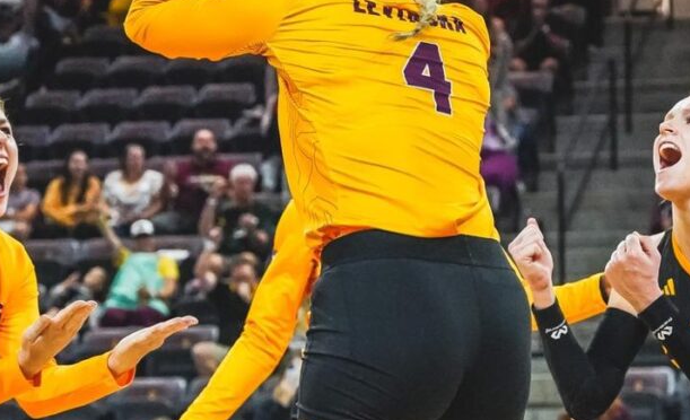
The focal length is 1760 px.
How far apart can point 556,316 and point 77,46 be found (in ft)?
47.8

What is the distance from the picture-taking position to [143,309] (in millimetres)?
12603

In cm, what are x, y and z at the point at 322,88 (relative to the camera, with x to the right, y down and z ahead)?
(-5, -25, 358)

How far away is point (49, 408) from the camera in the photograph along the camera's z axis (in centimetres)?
469

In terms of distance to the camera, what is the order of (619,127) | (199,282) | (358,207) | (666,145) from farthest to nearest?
1. (619,127)
2. (199,282)
3. (666,145)
4. (358,207)

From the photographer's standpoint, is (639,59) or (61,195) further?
(639,59)

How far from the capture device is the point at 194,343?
12.5 m

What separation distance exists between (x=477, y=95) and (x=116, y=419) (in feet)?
28.2

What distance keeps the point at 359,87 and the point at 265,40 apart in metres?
0.23

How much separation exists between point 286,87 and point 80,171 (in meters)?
10.8

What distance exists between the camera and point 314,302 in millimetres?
3529

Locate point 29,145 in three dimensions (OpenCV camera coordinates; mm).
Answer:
(-2921, -601, 16352)

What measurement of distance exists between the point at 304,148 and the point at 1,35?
14707 millimetres

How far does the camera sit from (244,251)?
1306 cm

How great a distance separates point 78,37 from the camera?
18479 millimetres

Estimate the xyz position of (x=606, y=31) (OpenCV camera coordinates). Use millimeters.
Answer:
(2801, -1912, 18887)

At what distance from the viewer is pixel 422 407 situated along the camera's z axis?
3.41 m

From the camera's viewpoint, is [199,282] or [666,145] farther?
[199,282]

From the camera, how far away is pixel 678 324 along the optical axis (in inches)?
158

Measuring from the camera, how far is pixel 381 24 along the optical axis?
3602 mm

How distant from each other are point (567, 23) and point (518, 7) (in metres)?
0.63

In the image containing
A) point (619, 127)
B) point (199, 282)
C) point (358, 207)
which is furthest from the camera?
point (619, 127)

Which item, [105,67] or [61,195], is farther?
[105,67]
